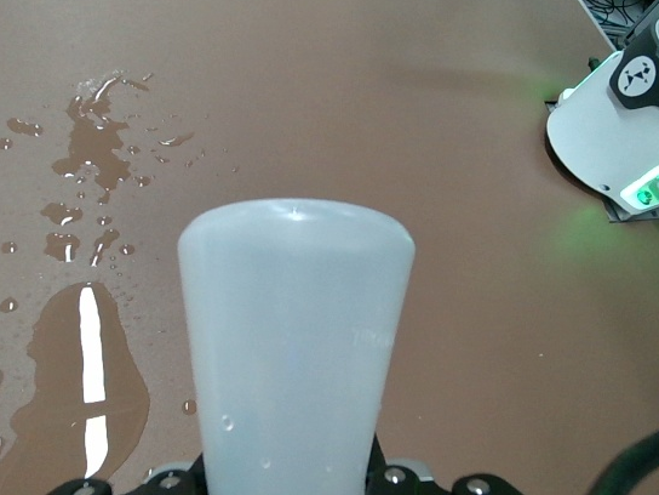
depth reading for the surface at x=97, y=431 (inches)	12
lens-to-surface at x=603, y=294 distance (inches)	19
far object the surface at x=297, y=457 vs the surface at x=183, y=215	surface at x=183, y=215
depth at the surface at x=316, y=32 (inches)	22
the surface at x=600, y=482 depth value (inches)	14
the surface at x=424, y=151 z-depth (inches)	20
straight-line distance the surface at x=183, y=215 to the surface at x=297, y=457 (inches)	12
